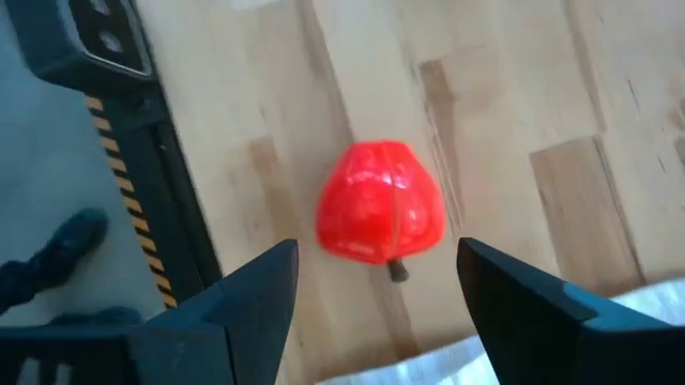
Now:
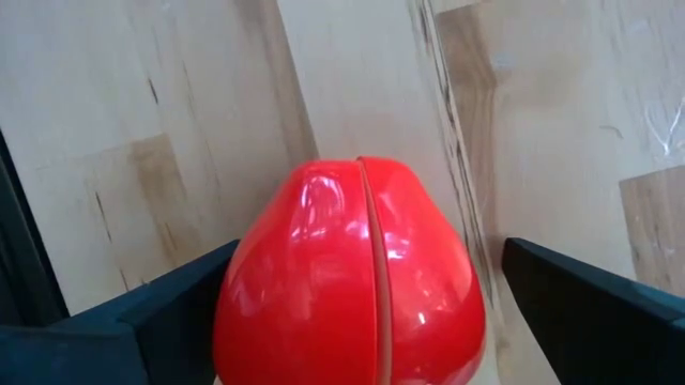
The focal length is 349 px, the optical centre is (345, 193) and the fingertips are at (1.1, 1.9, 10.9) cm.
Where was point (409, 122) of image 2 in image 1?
[406, 123]
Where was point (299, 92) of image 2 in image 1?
[343, 108]
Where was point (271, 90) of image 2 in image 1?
[328, 108]
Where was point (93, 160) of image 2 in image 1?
[227, 151]
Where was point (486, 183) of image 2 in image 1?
[451, 156]
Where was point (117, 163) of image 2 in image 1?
[240, 152]
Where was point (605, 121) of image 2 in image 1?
[517, 118]
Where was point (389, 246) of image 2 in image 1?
[399, 182]
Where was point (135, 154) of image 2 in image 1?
[251, 147]
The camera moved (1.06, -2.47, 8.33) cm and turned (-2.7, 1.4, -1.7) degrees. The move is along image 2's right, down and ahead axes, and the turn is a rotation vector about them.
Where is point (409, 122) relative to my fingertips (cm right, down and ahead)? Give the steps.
Match in image 1: (406, 123)
Lens distortion: small
With the camera's turn undone = (406, 123) rotated by (2.7, -1.4, 1.7) degrees = (400, 108)
Disparity in y = 108 - 122 = -14 px
Pixels from centre = 108 - 193 = -85 px
Depth = (focal length * move down - pixels from centre * move ahead) / disparity = (349 * (-2.47) - (-85) * 8.33) / (-14) = (-862.03 - (-708.05)) / (-14) = -153.98 / (-14) = 11.0 cm
Right of the camera = (x - centre x) * depth / focal length = (409 - 345) * 11.0 / 349 = 2.0 cm
Down from the camera = (y - centre y) * depth / focal length = (122 - 193) * 11.0 / 349 = -2.2 cm
Offset = (right, down, depth) - fingertips = (2.0, -2.2, 11.0) - (1.1, 1.9, 10.9) = (0.9, -4.1, 0.1) cm
If I closed now, would that point be between the fingertips? no
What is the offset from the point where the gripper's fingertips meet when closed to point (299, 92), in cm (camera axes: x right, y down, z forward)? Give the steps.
Match in image 1: (343, 108)
Lens distortion: small
With the camera's turn undone = (343, 108) rotated by (2.7, -1.4, 1.7) degrees = (337, 90)
Disparity in x = 337 - 299 = 38 px
Pixels from centre = 337 - 345 = -8 px
Depth = (focal length * move right - pixels from centre * move ahead) / disparity = (349 * 1.06 - (-8) * 8.33) / 38 = (369.94 - (-66.64)) / 38 = 436.58 / 38 = 11.5 cm
Right of the camera = (x - centre x) * depth / focal length = (299 - 345) * 11.5 / 349 = -1.5 cm
Down from the camera = (y - centre y) * depth / focal length = (92 - 193) * 11.5 / 349 = -3.3 cm
Offset = (right, down, depth) - fingertips = (-1.5, -3.3, 11.5) - (1.1, 1.9, 10.9) = (-2.6, -5.2, 0.6) cm
If I closed now, would that point be between the fingertips? no
